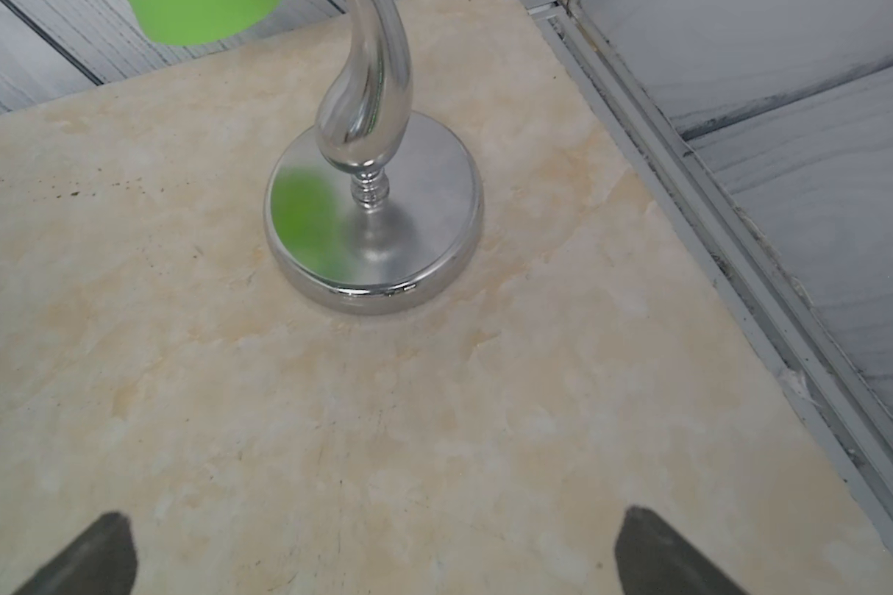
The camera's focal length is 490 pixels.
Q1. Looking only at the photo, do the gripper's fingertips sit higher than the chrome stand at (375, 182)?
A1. No.

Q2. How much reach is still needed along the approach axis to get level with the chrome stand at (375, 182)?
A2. ~21.3 cm.

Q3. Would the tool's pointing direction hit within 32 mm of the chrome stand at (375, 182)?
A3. Yes.

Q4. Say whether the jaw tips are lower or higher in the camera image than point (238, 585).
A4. Higher.

